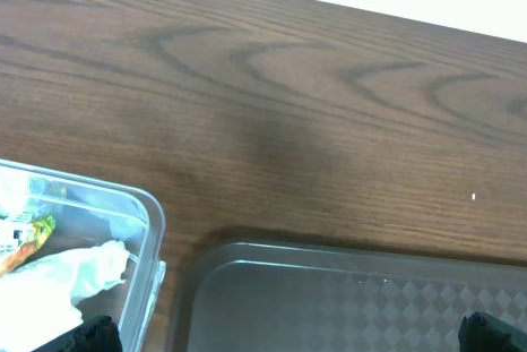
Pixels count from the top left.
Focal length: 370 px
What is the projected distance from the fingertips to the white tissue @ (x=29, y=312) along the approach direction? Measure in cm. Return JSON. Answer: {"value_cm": 10.3}
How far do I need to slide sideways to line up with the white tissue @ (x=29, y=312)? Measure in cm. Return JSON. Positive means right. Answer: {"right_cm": -16.1}
